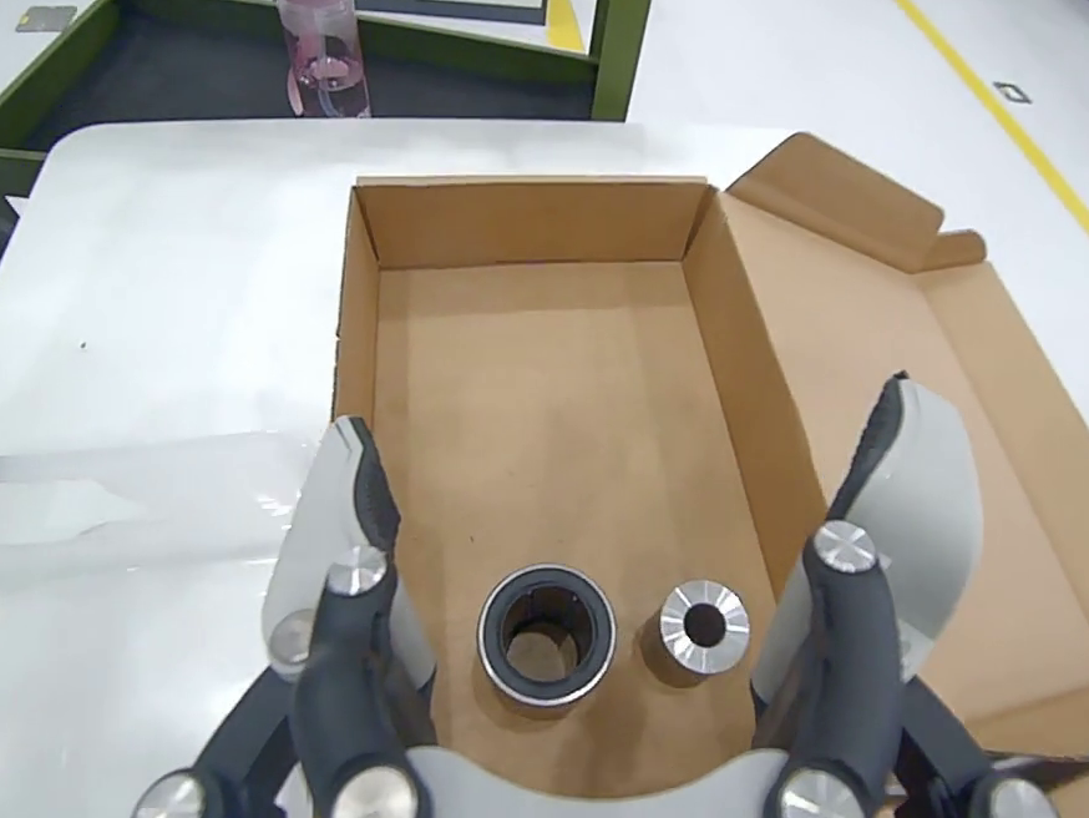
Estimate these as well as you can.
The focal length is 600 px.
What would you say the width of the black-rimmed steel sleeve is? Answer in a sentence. To grasp the black-rimmed steel sleeve, the gripper must open about 51 mm.
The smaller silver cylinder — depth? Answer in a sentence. The camera sees the smaller silver cylinder at a depth of 259 mm.
